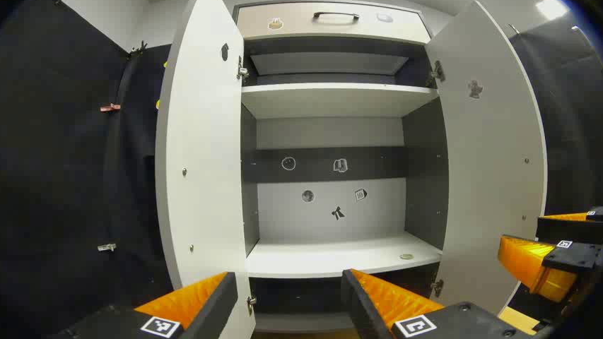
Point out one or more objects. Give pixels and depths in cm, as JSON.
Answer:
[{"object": "shoe cabinet", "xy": [332, 101], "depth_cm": 55.3}]

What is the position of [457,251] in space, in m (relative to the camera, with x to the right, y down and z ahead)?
(0.332, 0.196, 0.365)

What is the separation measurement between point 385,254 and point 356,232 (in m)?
0.219

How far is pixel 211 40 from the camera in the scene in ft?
0.902

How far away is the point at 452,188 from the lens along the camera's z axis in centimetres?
41.9

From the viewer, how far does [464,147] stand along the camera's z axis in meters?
0.372

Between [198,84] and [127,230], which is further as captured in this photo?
[127,230]

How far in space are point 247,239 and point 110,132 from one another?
88.0 cm

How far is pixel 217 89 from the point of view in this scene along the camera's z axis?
0.323m

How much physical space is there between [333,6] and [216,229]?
68.1 cm

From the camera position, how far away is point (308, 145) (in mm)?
717

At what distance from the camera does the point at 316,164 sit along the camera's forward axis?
716mm

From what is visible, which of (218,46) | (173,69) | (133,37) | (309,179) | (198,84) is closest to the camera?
(173,69)

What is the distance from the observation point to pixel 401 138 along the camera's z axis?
28.32 inches

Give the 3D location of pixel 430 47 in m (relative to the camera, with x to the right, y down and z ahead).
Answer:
(0.333, -0.348, 0.425)

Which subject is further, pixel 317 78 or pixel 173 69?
pixel 317 78

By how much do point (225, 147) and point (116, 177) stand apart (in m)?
0.817

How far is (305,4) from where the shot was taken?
473 mm
